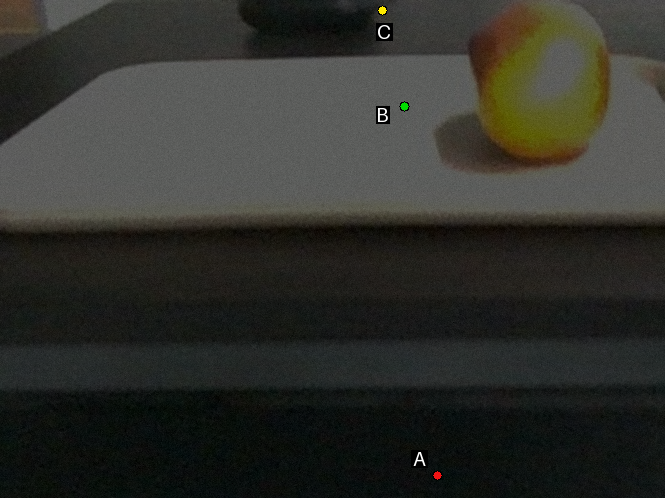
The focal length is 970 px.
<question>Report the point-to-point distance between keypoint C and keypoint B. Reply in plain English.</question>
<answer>approx 30.1 centimetres</answer>
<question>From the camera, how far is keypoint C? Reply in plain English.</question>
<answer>Somewhere near 78.9 centimetres.</answer>
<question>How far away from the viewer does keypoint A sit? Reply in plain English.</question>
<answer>That's 32.8 centimetres.</answer>
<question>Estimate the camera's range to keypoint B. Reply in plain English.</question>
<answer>Its depth is about 50.9 centimetres.</answer>
